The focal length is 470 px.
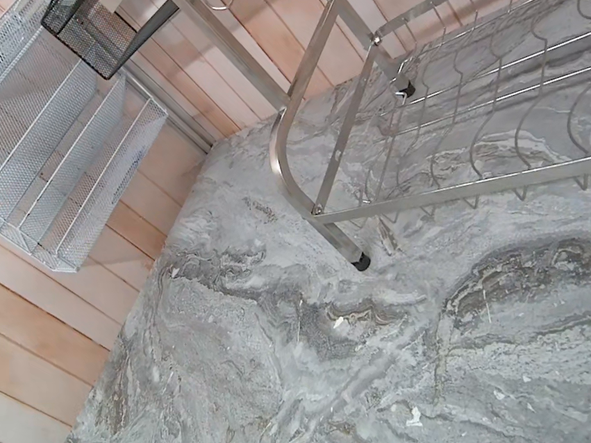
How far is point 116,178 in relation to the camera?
0.79 meters

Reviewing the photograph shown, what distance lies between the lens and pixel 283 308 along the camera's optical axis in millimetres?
539

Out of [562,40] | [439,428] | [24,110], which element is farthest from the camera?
[24,110]

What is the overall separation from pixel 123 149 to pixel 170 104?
0.602 ft

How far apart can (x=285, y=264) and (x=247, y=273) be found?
0.235 feet

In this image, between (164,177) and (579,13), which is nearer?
(579,13)

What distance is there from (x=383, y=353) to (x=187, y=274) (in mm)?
420

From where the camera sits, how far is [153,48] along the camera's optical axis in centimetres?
87.5

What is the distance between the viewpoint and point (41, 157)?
2.363 feet

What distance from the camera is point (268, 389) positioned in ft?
1.57

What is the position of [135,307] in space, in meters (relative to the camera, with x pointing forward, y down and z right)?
(0.816, 0.146, -0.297)

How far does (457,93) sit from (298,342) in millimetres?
306

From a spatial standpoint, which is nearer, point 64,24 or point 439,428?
point 439,428

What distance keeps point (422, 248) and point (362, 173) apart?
0.15 metres

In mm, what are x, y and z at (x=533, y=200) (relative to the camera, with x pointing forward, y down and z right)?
(404, -16, 184)

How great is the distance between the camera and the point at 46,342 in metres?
0.79

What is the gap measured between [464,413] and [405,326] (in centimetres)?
8.5

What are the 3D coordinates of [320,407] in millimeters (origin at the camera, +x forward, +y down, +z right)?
(427, 155, 18)

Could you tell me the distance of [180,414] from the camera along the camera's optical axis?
555mm

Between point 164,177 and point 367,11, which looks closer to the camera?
point 367,11

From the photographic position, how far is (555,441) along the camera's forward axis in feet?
1.00

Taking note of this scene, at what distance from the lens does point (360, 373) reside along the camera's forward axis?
0.42 metres

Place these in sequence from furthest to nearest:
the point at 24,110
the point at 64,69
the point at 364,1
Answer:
the point at 64,69
the point at 24,110
the point at 364,1
